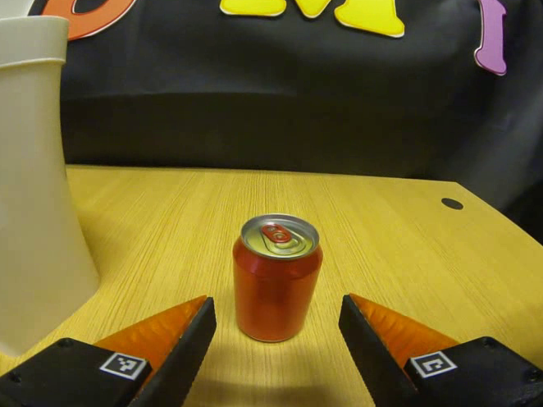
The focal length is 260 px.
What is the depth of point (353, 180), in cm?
54.0
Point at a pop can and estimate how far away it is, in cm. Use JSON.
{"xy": [278, 255], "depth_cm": 15.4}
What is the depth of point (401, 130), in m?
0.50
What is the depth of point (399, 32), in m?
0.38
